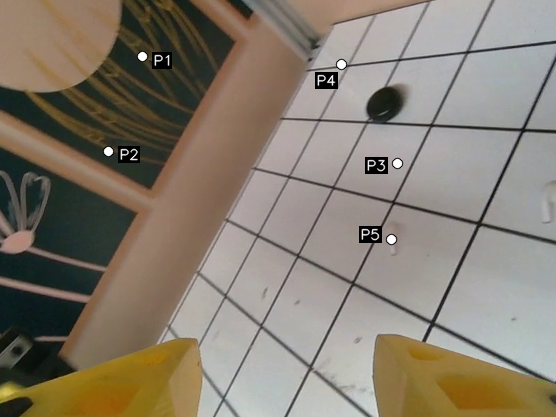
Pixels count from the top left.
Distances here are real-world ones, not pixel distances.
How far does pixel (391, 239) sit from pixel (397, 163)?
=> 9.9 centimeters
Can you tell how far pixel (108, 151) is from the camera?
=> 62.8 centimeters
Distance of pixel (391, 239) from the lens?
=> 41.6 centimeters
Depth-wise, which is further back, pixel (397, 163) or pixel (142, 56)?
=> Pixel (142, 56)
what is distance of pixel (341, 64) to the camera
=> 64.0 centimeters
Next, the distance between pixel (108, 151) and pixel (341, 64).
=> 39.9 centimeters
